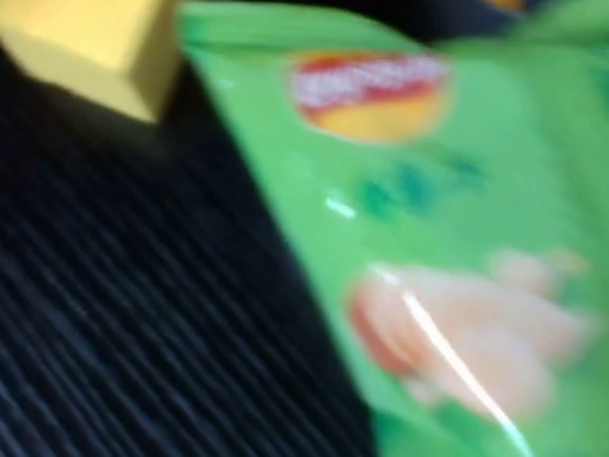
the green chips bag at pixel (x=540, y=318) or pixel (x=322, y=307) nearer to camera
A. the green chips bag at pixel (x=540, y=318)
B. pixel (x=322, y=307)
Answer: A. the green chips bag at pixel (x=540, y=318)
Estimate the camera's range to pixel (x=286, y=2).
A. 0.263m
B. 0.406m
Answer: A. 0.263m
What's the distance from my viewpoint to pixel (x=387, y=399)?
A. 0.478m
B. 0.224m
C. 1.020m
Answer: B. 0.224m
